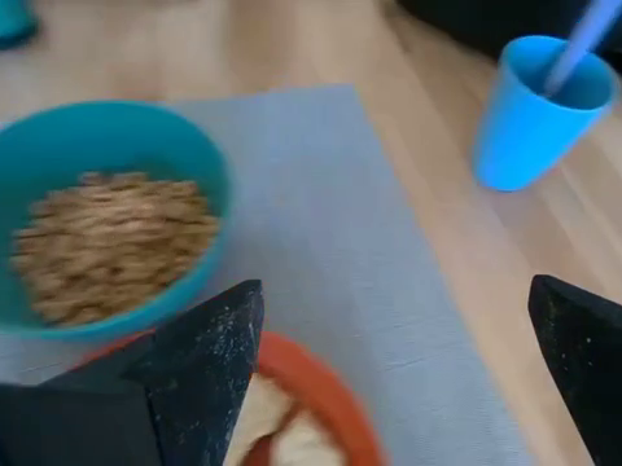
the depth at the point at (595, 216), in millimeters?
around 337mm
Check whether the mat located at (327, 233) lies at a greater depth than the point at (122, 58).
nope
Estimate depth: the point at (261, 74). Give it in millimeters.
around 414mm
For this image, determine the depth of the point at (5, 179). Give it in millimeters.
around 272mm
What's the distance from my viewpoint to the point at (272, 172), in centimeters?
around 35.0cm
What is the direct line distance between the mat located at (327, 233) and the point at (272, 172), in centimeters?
around 7.3cm
